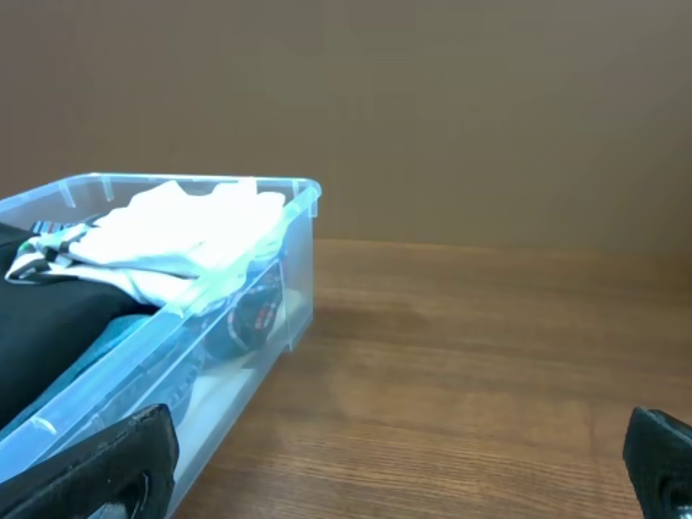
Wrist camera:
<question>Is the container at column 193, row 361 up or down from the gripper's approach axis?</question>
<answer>To aim directly at the container at column 193, row 361, the end effector must shift, in its own frame, down.</answer>
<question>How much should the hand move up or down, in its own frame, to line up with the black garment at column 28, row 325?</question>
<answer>The up/down move of the end effector in its own frame that lines it up with the black garment at column 28, row 325 is 72 millimeters down.</answer>
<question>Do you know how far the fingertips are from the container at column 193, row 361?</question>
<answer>The distance separating the container at column 193, row 361 from the fingertips is 238 millimeters.</answer>
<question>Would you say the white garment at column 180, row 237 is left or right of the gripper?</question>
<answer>Aligning the TCP with the white garment at column 180, row 237 requires a shift to the left.</answer>
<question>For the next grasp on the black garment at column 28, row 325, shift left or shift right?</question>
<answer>Aligning the TCP with the black garment at column 28, row 325 requires a shift to the left.</answer>
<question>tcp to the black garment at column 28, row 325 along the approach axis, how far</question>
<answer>In the gripper's forward direction, the gap from the tips to the black garment at column 28, row 325 measures 148 millimeters.</answer>
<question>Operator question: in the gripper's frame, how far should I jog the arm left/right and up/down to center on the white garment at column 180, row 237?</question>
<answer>In the tool frame, pointing the fingers straight at the white garment at column 180, row 237 calls for a shift of 160 millimeters left and 48 millimeters down.</answer>
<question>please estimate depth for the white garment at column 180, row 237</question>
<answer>In this image, the depth of the white garment at column 180, row 237 is roughly 319 millimeters.</answer>
